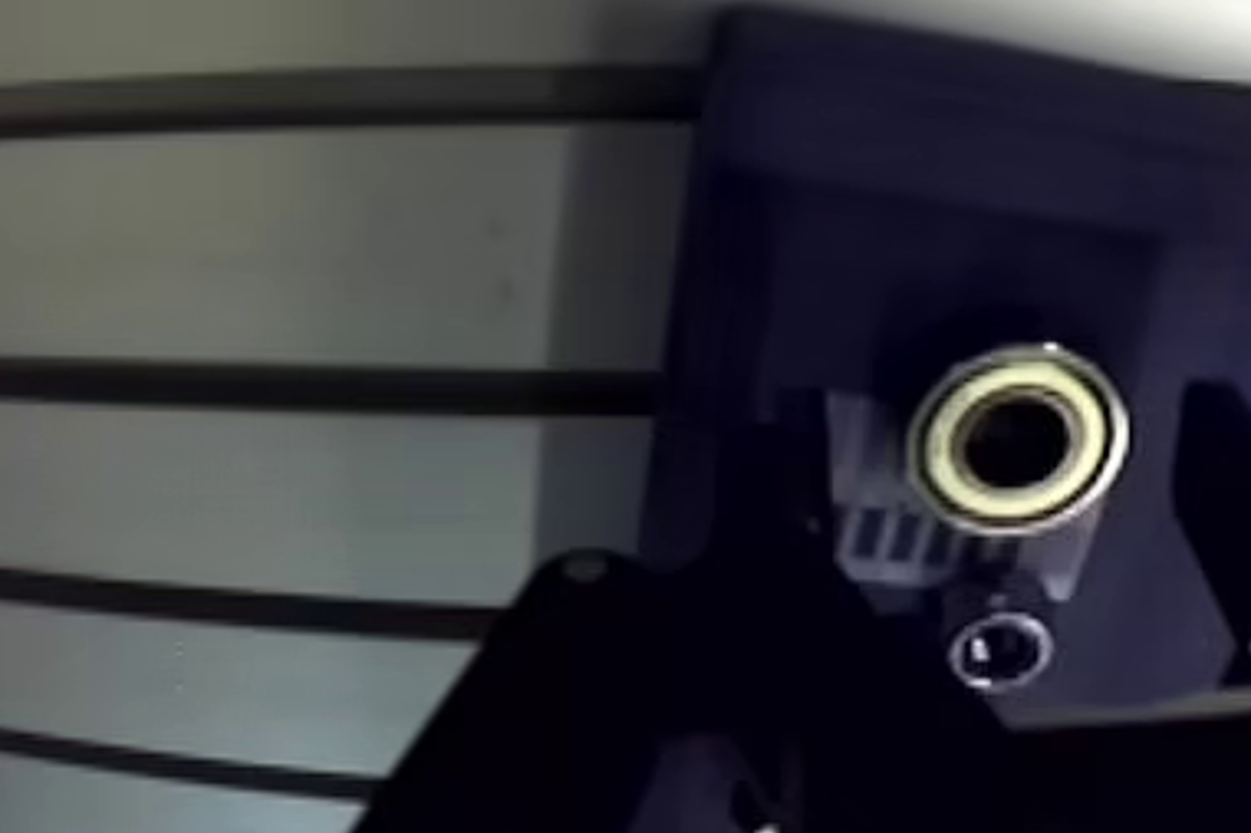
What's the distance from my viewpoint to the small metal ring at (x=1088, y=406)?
That's 0.182 metres.
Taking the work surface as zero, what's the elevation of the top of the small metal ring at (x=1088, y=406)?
It reaches 0.022 metres.
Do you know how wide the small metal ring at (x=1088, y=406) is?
0.032 metres, roughly.
